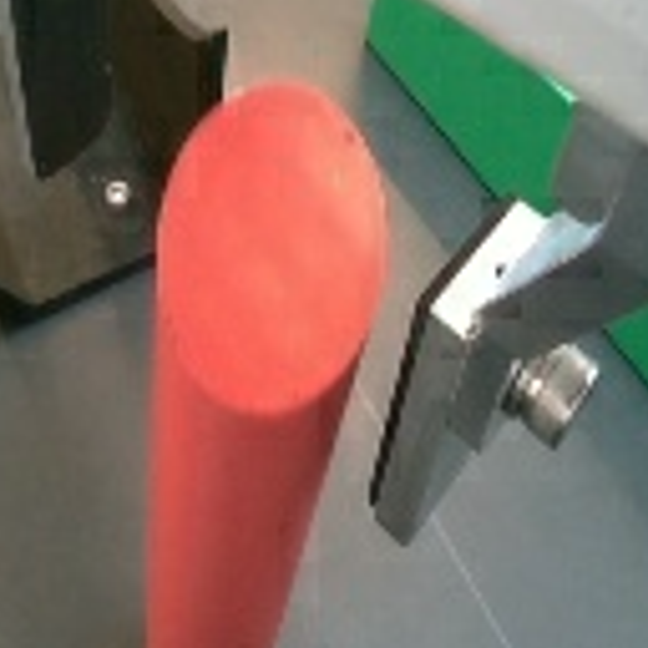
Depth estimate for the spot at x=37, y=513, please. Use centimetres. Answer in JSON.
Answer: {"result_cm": 25.3}
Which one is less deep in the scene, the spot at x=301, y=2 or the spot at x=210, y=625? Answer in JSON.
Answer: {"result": "spot at x=210, y=625"}
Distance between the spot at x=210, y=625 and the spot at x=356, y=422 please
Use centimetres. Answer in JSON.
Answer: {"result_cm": 14.9}
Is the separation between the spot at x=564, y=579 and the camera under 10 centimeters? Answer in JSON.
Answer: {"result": false}
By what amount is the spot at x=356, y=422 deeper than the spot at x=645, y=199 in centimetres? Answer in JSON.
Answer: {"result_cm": 20.6}
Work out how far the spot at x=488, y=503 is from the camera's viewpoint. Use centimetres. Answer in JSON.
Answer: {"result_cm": 29.1}
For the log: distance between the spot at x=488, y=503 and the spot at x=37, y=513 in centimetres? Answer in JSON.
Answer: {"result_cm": 15.8}
